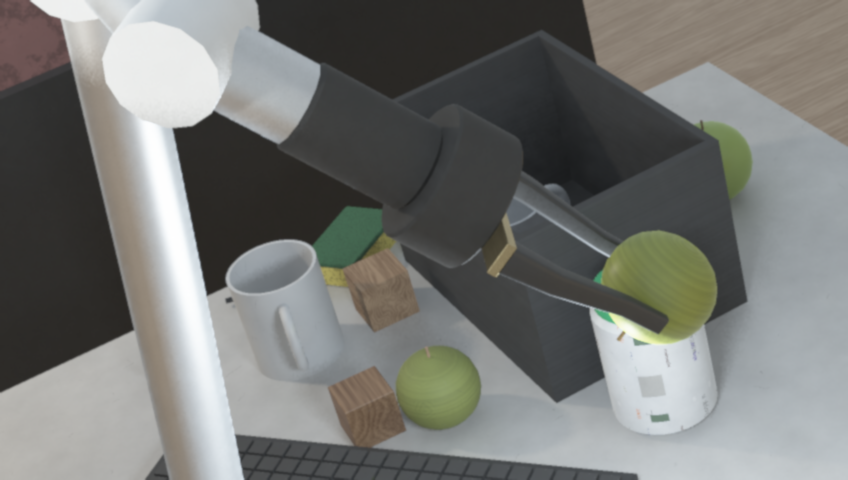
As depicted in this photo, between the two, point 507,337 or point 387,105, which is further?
point 507,337

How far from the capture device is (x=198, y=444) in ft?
3.90

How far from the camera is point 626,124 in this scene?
1651 mm

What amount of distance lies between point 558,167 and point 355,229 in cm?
21.3

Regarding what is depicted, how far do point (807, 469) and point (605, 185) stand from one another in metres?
0.44

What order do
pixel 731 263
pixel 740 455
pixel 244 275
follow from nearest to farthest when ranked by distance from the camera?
1. pixel 740 455
2. pixel 731 263
3. pixel 244 275

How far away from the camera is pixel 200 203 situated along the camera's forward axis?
2.14m

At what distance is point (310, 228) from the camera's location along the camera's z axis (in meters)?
2.22

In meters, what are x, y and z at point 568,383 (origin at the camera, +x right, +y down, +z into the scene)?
(0.123, 0.123, 1.549)

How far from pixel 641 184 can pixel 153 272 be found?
52.4cm

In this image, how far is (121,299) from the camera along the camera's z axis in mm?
2148

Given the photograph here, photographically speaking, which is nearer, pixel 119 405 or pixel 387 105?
pixel 387 105

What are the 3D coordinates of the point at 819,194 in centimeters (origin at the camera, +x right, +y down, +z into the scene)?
(37.4, -4.3, 171.4)

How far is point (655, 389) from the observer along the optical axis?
1451 mm

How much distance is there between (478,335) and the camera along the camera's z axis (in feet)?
5.45

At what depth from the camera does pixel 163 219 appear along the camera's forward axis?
1.09 meters

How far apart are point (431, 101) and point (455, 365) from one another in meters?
0.31
